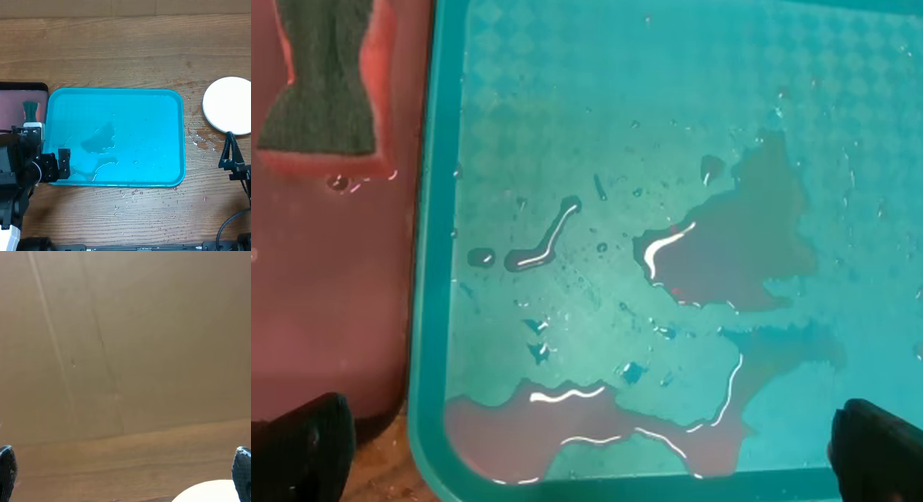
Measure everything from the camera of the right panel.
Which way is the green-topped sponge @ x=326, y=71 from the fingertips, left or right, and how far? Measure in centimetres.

left: 12.0 centimetres

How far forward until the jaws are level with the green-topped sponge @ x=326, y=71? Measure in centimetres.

16.2 centimetres

